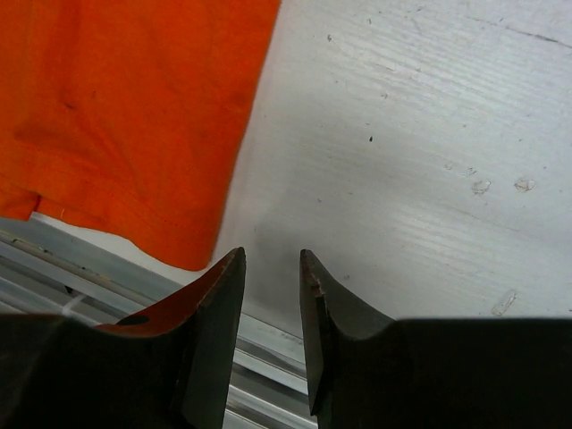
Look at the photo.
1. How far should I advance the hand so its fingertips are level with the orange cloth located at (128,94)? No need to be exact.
0.06 m
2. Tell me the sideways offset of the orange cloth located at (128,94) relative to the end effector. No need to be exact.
0.07 m left
